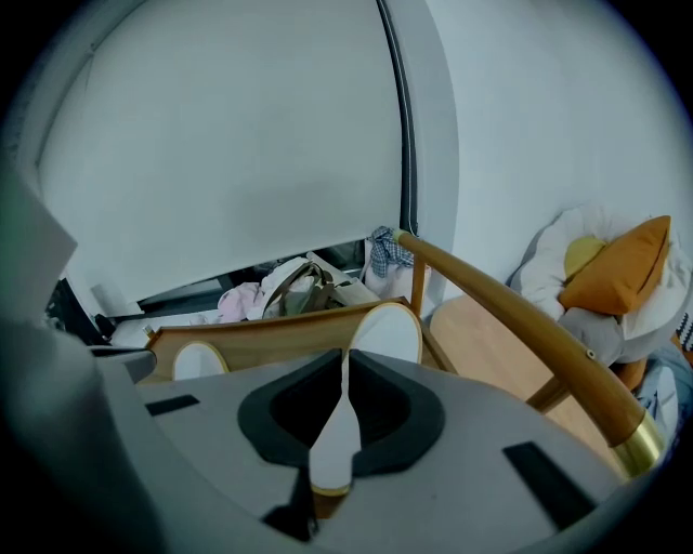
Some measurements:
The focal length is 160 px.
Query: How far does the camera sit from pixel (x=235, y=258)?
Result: 0.626 m
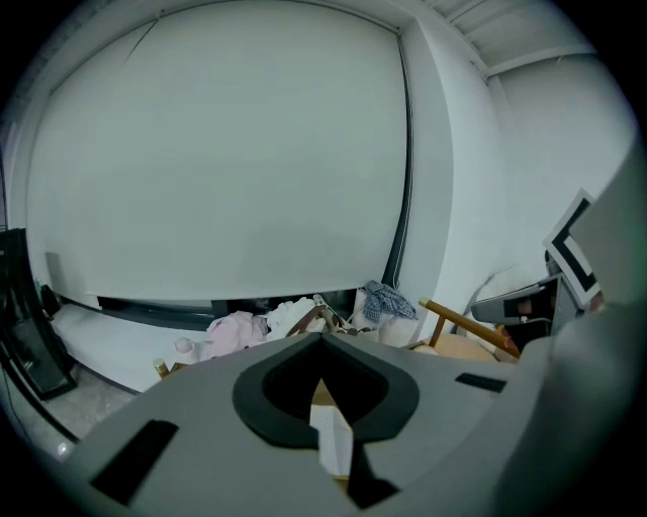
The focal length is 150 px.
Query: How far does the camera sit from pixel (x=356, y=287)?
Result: 0.804 m
